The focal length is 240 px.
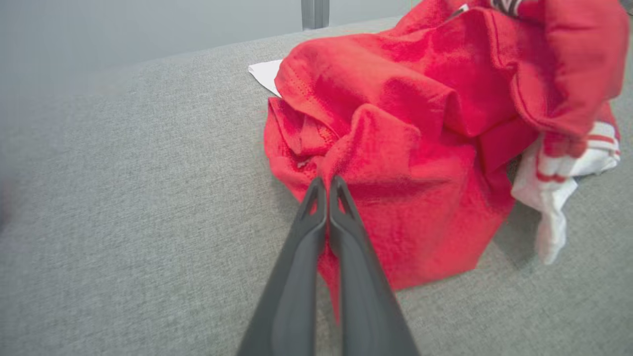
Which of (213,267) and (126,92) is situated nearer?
(213,267)

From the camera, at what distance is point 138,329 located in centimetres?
11.5

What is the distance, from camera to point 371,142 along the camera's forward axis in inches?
4.24

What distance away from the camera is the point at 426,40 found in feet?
0.462

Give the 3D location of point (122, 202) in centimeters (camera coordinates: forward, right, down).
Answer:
(15.4, -12.7, 2.1)

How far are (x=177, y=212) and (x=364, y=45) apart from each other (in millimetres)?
158

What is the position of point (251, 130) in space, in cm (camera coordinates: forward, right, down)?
(19.3, -5.1, -3.3)

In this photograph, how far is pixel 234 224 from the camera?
0.146m

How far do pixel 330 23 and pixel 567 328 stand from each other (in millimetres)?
688

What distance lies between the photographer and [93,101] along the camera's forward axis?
224mm

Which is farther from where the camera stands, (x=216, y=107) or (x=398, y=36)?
(x=216, y=107)

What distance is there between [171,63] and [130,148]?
0.462 feet

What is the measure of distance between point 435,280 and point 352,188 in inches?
2.97

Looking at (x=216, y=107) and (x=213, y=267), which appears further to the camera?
(x=216, y=107)

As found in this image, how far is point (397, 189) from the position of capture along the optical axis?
11.1cm

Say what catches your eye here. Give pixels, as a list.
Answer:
- garment (420, 123)

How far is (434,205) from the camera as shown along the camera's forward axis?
0.379 ft

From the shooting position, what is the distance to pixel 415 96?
0.120 meters
